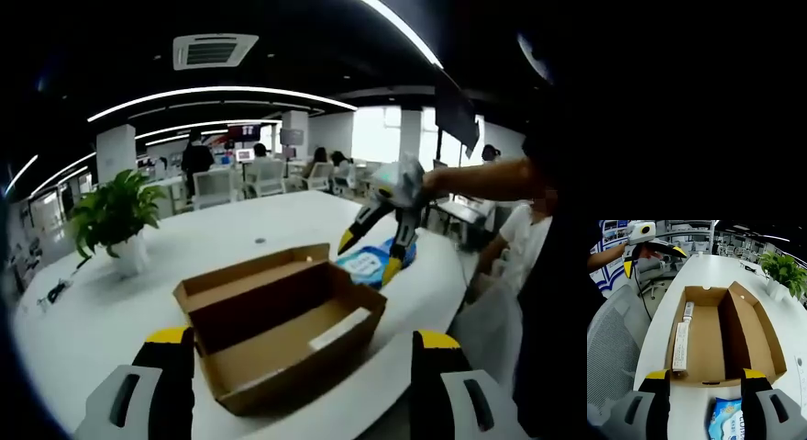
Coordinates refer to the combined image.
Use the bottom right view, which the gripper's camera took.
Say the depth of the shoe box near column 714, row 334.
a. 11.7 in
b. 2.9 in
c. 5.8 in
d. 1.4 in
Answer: a
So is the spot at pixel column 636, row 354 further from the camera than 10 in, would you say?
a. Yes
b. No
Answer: a
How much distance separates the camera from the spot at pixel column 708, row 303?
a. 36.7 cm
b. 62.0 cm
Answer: a
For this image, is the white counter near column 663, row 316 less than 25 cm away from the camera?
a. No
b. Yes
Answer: a
